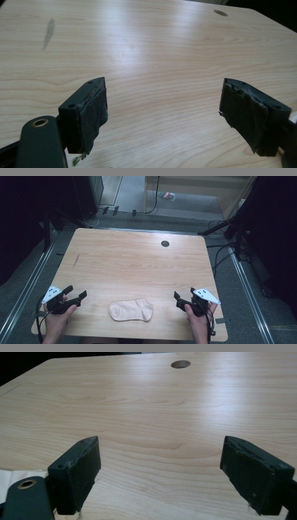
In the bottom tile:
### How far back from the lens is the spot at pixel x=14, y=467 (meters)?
about 0.233 meters

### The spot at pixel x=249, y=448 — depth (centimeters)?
about 7.4 centimeters

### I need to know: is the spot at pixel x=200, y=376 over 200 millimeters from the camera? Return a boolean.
true

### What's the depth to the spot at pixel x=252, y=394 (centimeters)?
about 26.1 centimeters

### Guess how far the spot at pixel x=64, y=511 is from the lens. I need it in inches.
about 2.6 inches

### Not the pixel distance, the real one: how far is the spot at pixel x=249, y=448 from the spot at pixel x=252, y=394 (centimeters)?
about 24.1 centimeters

